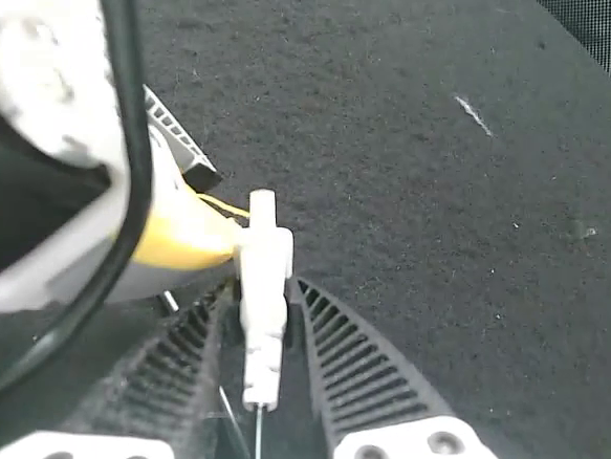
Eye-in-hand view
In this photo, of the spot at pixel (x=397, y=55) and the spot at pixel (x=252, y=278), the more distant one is the spot at pixel (x=397, y=55).
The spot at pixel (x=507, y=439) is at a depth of two hundred three millimetres.
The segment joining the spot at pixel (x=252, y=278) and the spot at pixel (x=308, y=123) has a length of one hundred sixty-two millimetres.
